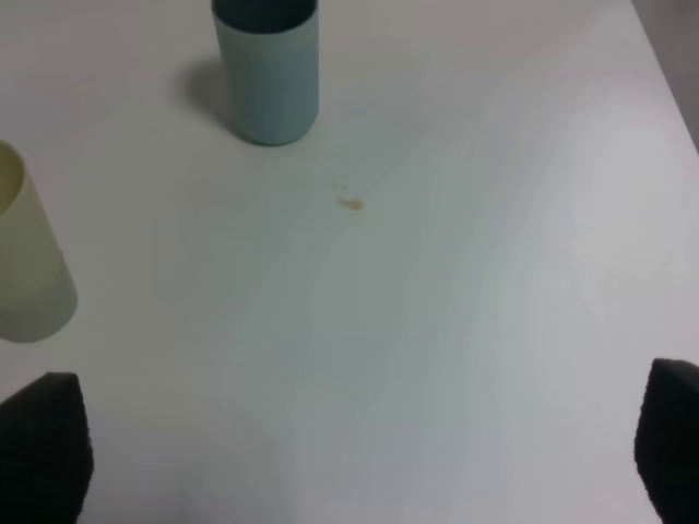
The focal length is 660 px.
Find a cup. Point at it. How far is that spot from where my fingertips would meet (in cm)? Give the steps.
Where the fingertips would meet: pixel (365, 428), depth ≈ 12.0 cm
Cup: pixel (268, 37), depth ≈ 41.2 cm
Ahead = object depth - fingertip depth = 41.2 - 12.0 = 29.2 cm
Right of the fingertips ≈ -5.4 cm
Down from the fingertips ≈ -16.9 cm
Distance = √(ahead² + right² + down²) = √(29.2² + (-5.4)² + (-16.9)²) = 34.2 cm
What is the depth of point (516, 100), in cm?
54.1
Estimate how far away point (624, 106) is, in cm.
54.3
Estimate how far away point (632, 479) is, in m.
0.35
